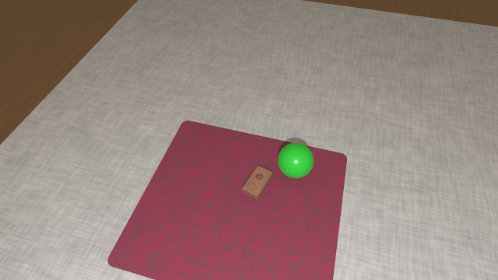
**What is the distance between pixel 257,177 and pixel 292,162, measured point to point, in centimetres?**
approx. 8cm

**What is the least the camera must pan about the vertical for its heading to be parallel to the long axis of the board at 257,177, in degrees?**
approx. 30 degrees

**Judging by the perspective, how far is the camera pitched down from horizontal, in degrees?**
approx. 51 degrees

